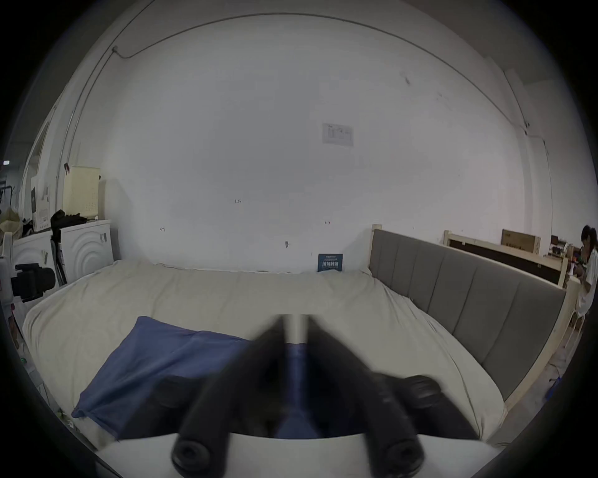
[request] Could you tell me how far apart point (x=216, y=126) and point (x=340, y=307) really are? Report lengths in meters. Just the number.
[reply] 1.378
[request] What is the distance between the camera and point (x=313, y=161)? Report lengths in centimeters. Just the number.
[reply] 112.1
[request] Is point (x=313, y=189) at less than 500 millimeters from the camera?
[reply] no
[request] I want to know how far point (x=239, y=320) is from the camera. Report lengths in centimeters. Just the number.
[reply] 58.2
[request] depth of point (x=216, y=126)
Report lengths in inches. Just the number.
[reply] 39.9
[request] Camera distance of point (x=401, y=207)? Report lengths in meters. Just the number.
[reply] 1.215
